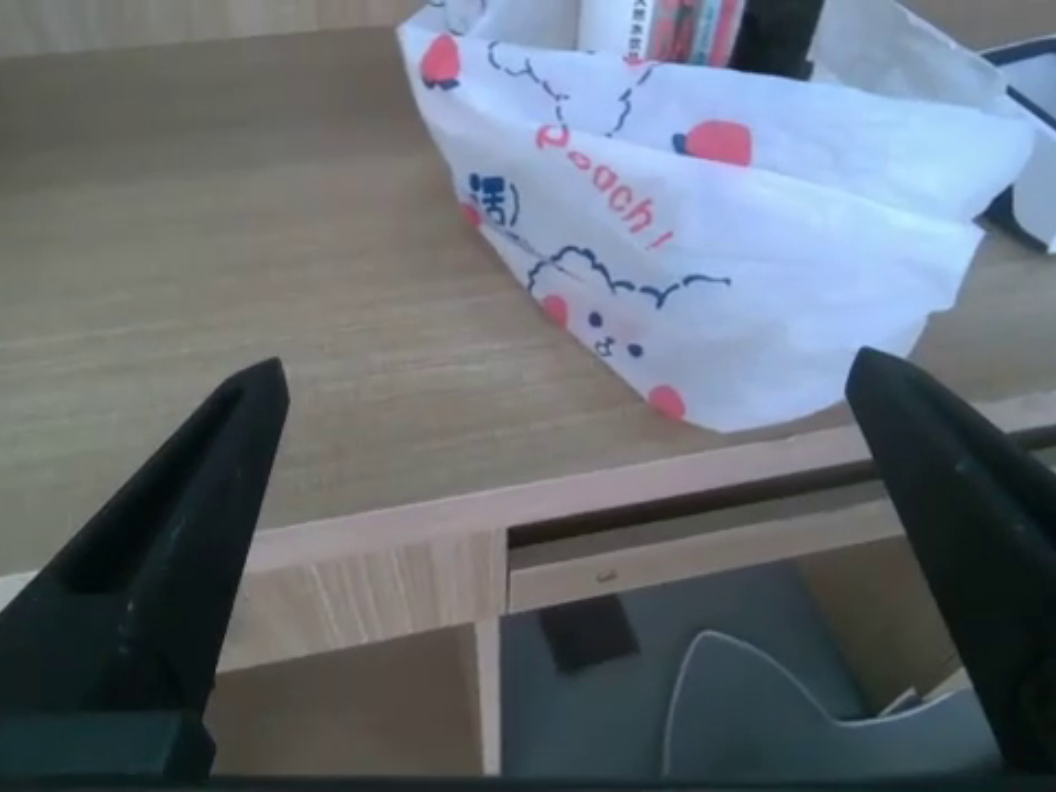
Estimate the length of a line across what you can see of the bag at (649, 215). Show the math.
Physical size ≈ 21.6 cm
Opposite edges: (467, 215), (973, 215)
Size in pixels = 973 - 467 = 506 px
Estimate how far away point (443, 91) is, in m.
0.32
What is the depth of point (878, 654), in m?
0.88
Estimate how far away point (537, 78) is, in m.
0.29
